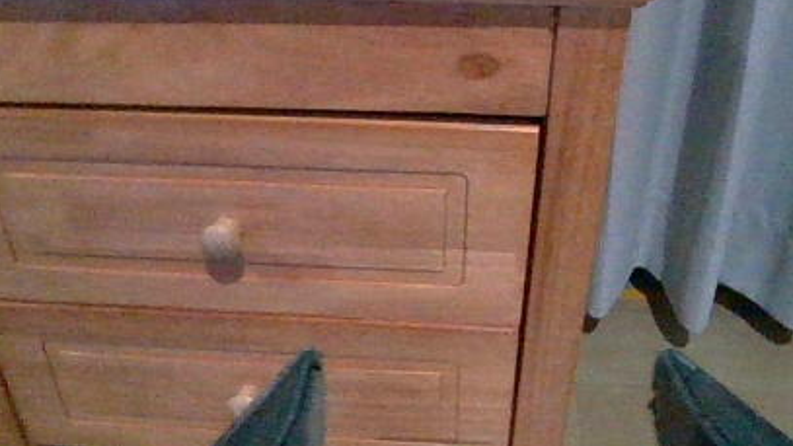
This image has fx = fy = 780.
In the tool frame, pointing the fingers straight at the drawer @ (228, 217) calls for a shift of 0.131 metres left and 0.183 metres down.
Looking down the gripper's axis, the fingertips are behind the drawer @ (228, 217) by 0.344 metres.
